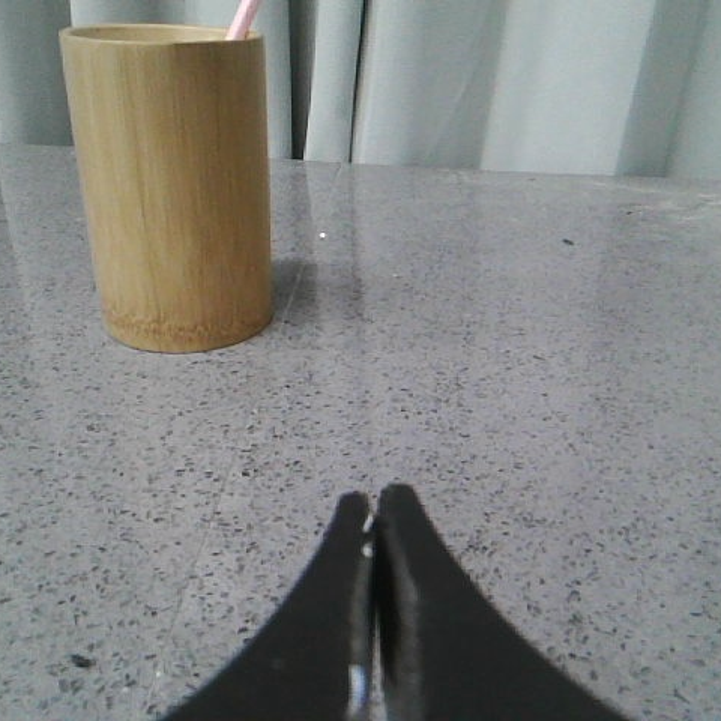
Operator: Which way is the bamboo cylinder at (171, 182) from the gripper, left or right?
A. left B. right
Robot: A
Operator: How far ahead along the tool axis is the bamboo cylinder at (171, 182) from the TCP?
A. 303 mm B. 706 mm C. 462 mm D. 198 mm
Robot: D
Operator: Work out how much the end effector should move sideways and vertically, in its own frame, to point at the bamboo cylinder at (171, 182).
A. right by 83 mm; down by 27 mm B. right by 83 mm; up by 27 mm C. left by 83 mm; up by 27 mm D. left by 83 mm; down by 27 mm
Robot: C
